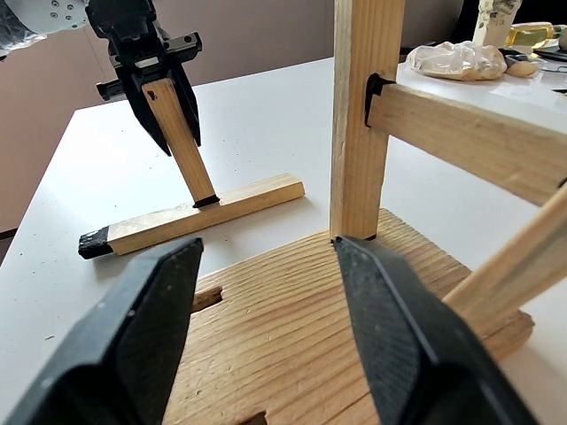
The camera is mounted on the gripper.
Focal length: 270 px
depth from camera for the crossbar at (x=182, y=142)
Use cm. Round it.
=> 26 cm
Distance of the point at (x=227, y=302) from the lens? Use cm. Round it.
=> 18 cm
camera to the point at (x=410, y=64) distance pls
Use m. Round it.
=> 0.62 m
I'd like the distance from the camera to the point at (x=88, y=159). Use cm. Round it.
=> 44 cm
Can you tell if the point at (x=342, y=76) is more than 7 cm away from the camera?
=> yes
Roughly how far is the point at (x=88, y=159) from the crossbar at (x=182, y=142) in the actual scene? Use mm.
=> 289 mm
